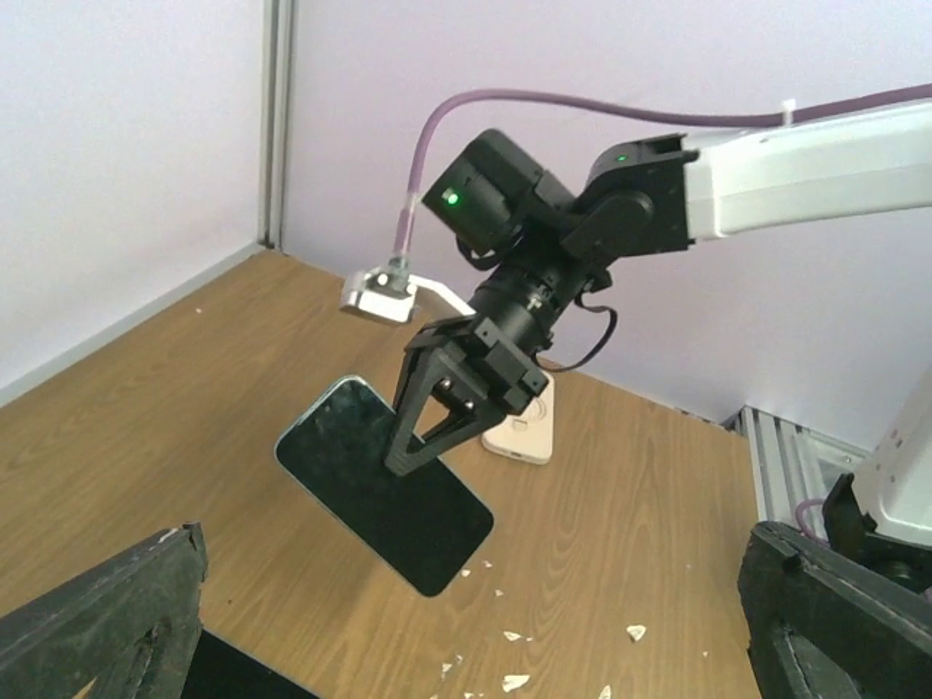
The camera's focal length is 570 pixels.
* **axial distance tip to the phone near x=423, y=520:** 8 inches.
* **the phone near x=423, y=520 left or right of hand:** Left.
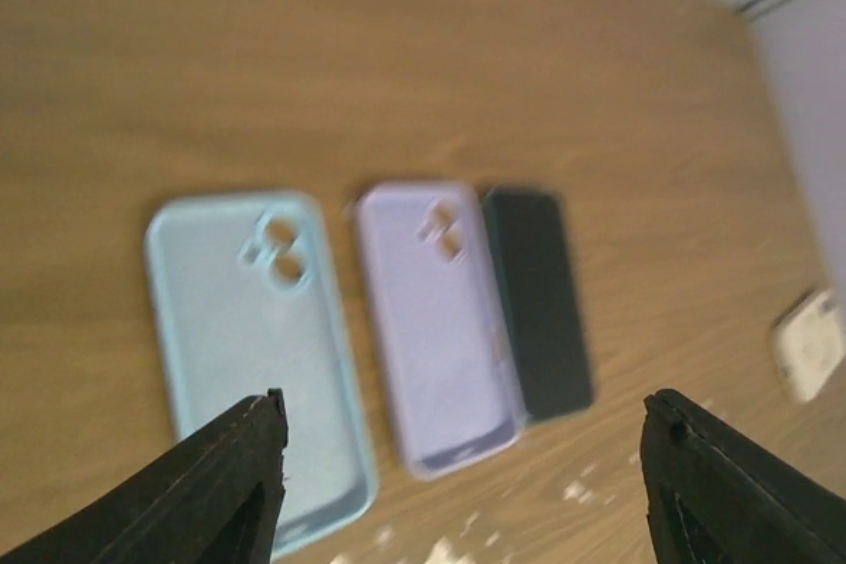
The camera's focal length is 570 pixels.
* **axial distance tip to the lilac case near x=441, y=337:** 7 inches.
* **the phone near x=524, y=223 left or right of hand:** Right.
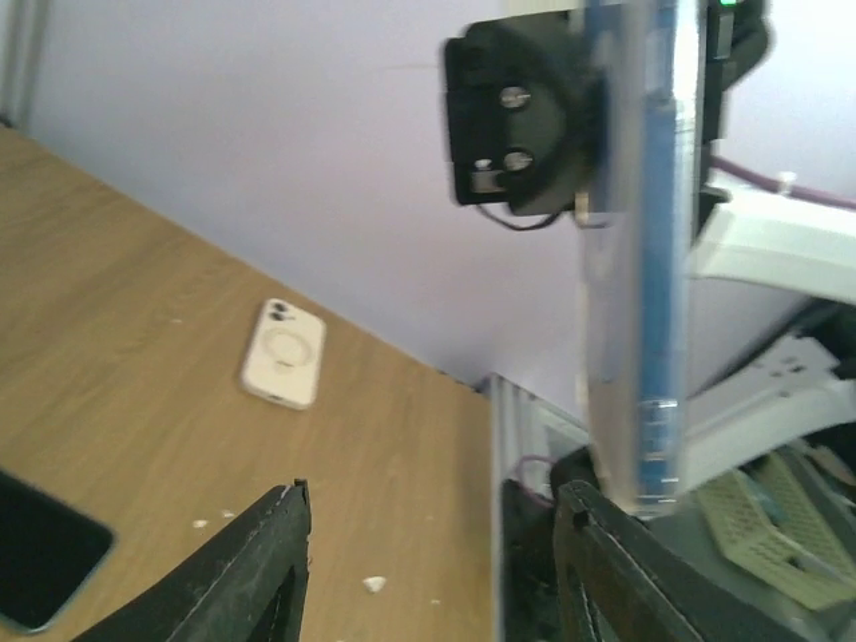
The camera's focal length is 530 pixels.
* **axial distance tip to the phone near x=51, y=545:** 6 inches.
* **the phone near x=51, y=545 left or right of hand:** Left.
